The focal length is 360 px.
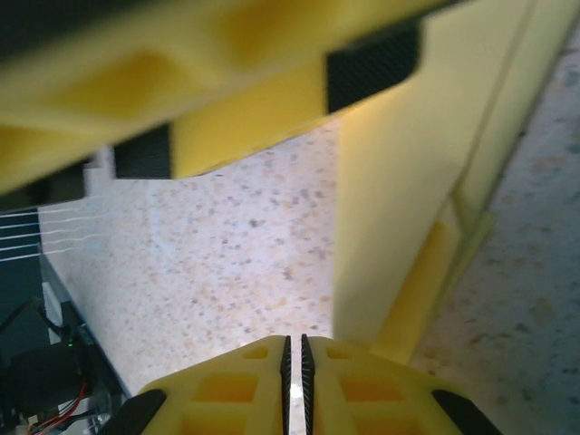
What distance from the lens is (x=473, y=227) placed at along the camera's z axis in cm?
7.5

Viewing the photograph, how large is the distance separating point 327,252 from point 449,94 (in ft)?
0.177

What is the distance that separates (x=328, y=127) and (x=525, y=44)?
0.049 m

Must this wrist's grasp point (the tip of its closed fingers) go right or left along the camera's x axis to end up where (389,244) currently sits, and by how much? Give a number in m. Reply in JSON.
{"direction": "right", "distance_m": 0.024}

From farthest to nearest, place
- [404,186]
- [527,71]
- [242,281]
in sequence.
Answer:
[242,281] → [404,186] → [527,71]

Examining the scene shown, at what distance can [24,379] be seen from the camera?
33.5 centimetres

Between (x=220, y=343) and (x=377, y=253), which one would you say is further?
(x=220, y=343)

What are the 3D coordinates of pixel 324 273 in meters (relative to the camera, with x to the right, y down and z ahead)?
(0.010, 0.016, 0.110)

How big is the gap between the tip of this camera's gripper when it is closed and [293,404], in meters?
0.050

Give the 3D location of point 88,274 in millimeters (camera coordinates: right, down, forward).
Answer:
(-202, 53, 350)

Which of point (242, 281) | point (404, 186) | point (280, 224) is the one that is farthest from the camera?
point (242, 281)

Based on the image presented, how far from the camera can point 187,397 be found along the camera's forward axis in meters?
0.061

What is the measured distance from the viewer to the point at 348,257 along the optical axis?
10.2cm

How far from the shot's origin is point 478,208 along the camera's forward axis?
74 millimetres

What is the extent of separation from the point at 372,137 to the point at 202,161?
4.3 centimetres

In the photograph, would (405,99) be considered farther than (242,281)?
No

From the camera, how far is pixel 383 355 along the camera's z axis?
0.098 m

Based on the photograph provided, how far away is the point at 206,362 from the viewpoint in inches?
2.88

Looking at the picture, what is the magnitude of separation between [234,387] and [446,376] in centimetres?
5.1

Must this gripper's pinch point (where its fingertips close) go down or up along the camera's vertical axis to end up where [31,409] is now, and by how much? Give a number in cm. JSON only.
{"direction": "down", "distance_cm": 14.5}

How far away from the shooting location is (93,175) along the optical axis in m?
0.289

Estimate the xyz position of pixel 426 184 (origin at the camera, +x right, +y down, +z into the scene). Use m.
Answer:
(0.031, -0.008, 0.082)

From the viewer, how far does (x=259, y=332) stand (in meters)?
0.141

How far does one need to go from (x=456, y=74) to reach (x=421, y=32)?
1.3 centimetres

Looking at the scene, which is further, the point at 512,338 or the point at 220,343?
the point at 220,343

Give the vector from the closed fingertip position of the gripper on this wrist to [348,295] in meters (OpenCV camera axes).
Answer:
(0.015, -0.013, 0.011)

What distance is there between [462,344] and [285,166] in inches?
2.83
